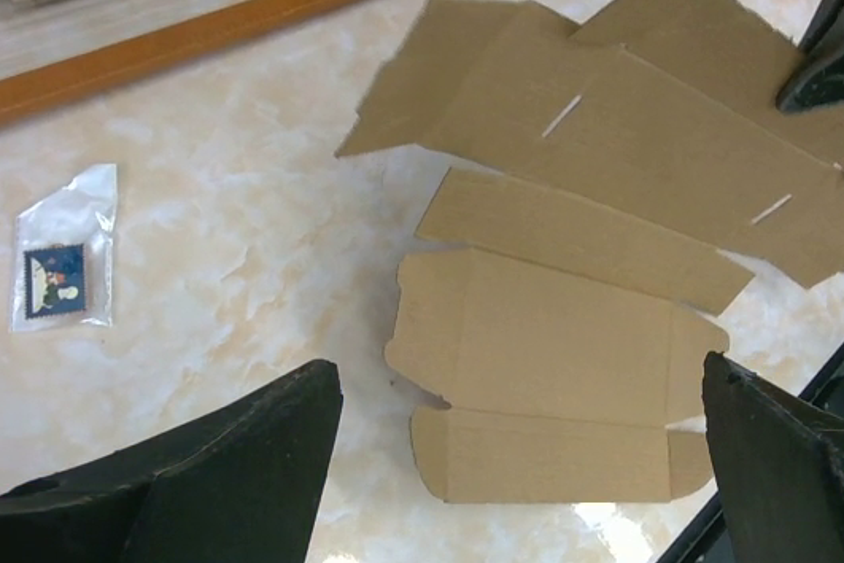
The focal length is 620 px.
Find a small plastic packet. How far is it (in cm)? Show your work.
Pixel: (65, 232)
Edges: (60, 326), (67, 184)
Span in the image = √((67 - 60)² + (326 - 184)²) = 142 px
Physical span ≈ 8.2 cm
Distance from the camera = focal length × physical span / span in the image = 620 × 8.2 / 142 = 35.8 cm
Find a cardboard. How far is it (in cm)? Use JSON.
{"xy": [499, 213], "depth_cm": 34.8}
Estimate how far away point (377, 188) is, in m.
0.412
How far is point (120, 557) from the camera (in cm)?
6.9
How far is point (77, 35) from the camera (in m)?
0.371
